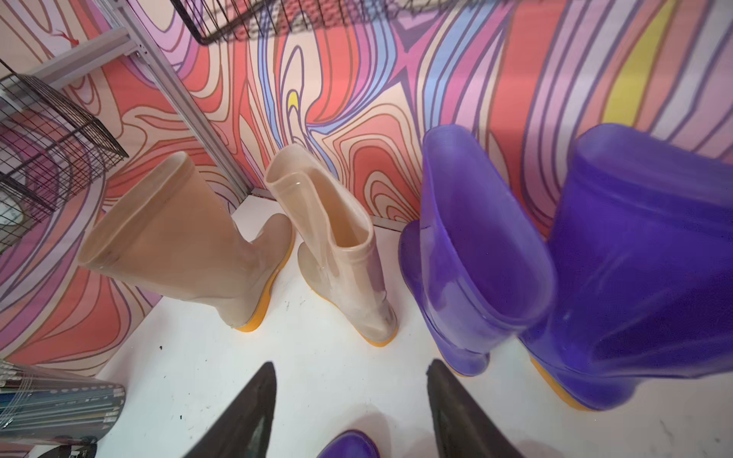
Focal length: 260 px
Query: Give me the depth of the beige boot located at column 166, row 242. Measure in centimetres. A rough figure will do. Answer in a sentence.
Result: That's 30cm.
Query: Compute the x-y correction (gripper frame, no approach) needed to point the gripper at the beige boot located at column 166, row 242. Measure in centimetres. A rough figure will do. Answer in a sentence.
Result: Move 22cm left and 6cm down.
